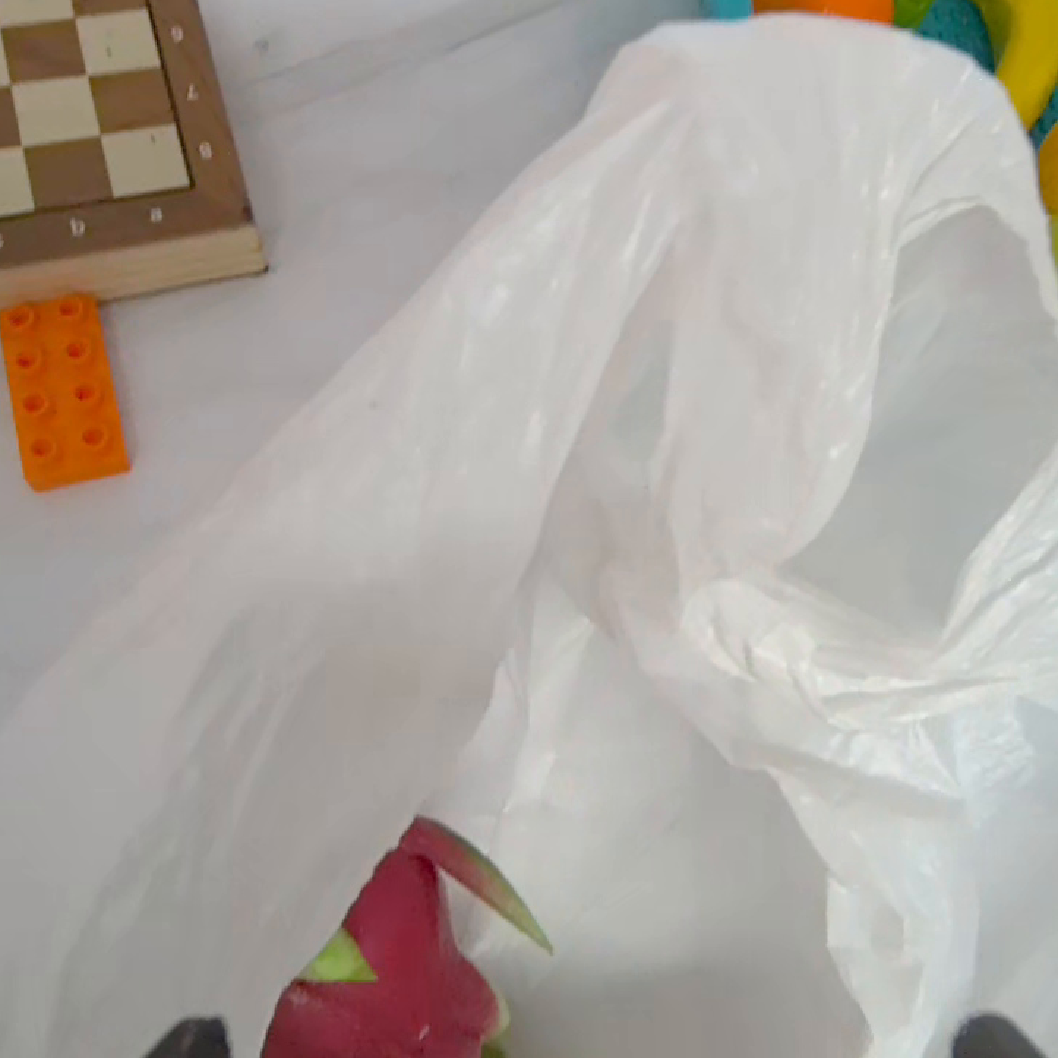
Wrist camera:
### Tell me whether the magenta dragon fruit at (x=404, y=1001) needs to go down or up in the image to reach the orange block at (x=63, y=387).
Up.

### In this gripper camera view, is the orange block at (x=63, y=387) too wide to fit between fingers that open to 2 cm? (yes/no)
Yes.

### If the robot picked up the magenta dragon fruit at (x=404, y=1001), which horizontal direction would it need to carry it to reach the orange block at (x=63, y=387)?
Left.

